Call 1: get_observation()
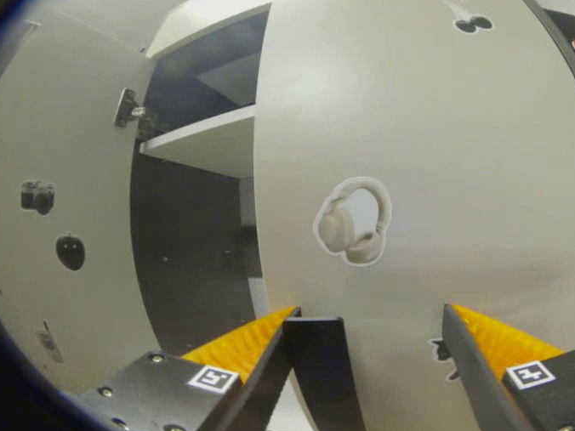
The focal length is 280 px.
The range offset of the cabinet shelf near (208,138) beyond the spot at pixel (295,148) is 15 centimetres.
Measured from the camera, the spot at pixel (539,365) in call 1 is 5 centimetres away.
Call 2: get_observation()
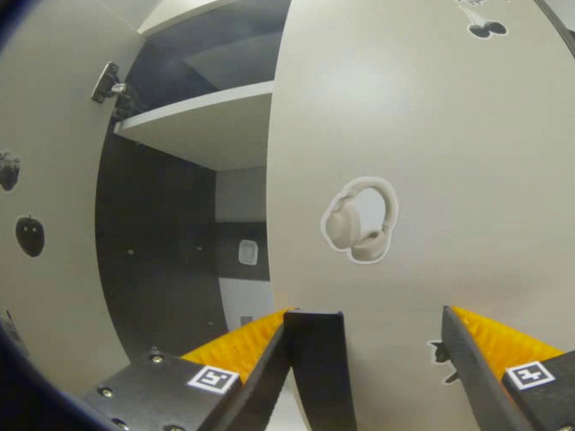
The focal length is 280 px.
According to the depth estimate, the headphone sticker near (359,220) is 14 centimetres from the camera.
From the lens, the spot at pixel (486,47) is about 12 centimetres away.
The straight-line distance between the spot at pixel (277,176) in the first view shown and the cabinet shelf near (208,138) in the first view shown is 19 centimetres.
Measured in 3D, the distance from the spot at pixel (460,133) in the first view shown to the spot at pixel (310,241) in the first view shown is 12 centimetres.
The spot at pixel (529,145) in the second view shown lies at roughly 11 centimetres from the camera.
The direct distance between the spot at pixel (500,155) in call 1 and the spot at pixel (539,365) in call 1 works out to 13 centimetres.
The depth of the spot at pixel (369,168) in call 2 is 14 centimetres.
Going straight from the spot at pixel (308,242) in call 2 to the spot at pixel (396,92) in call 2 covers 11 centimetres.
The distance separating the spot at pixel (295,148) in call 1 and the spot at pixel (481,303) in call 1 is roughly 15 centimetres.
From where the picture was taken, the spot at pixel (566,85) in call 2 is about 9 centimetres away.
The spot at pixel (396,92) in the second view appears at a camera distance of 14 centimetres.
